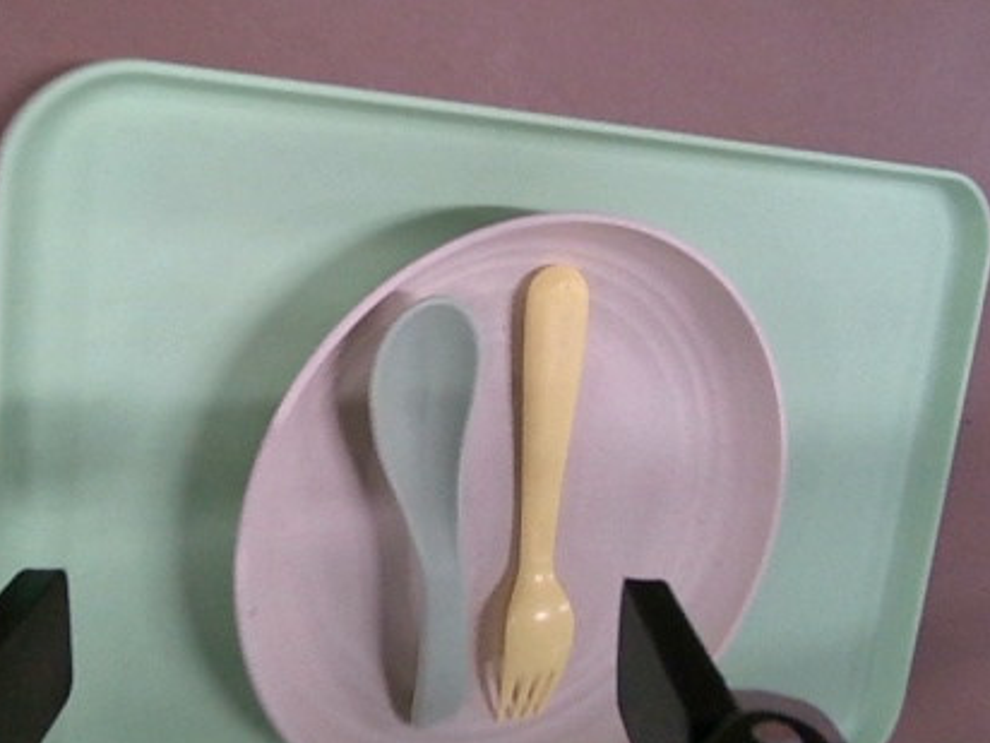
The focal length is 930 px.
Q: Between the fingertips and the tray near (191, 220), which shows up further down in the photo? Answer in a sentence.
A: The fingertips are further down in the photo.
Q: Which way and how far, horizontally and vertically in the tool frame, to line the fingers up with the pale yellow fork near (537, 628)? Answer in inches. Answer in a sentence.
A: In the tool frame, pointing the fingers straight at the pale yellow fork near (537, 628) calls for a shift of 2.1 inches right and 2.6 inches down.
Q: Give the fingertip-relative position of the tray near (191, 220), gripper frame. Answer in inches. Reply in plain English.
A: 1.8 inches left, 2.7 inches up and 3.6 inches forward in the hand's frame.
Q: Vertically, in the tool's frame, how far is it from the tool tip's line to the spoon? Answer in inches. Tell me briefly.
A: Roughly 1.2 inches up.
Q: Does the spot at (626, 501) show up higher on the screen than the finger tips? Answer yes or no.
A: Yes.
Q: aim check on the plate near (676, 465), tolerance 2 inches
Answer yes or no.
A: No
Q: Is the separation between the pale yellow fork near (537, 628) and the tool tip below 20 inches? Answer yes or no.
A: Yes
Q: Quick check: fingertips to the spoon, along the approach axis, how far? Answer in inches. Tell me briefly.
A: About 4.0 inches along the axis.
